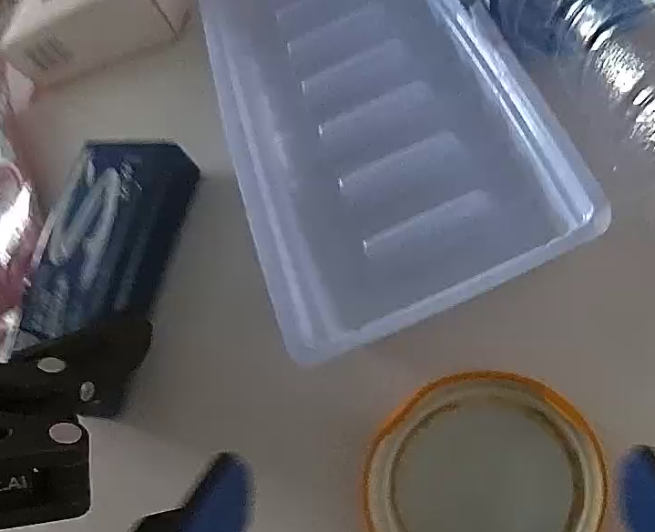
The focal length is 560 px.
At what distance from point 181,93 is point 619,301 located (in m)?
0.172

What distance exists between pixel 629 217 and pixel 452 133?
5.6 centimetres

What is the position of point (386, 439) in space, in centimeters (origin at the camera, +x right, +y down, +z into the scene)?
(1.4, 4.3, 13.3)

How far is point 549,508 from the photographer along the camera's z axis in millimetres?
115

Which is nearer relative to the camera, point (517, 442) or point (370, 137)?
point (517, 442)

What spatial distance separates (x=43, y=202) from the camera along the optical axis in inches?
8.62

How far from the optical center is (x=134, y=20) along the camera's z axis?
212 millimetres

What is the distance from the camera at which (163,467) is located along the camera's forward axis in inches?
6.13

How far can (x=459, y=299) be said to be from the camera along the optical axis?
136 mm

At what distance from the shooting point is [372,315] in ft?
0.481

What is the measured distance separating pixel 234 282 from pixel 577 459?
10.8 centimetres

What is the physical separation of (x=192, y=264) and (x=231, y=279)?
0.055 ft

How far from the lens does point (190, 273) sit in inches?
6.86

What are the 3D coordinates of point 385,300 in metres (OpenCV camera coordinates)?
(0.015, 0.009, 0.147)

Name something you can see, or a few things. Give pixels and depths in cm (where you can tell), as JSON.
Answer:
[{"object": "clear plastic tray", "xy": [383, 131]}, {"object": "orange-rimmed jar lid", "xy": [486, 488], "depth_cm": 12.2}]

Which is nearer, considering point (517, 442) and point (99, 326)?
point (517, 442)

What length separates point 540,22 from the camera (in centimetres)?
12.5
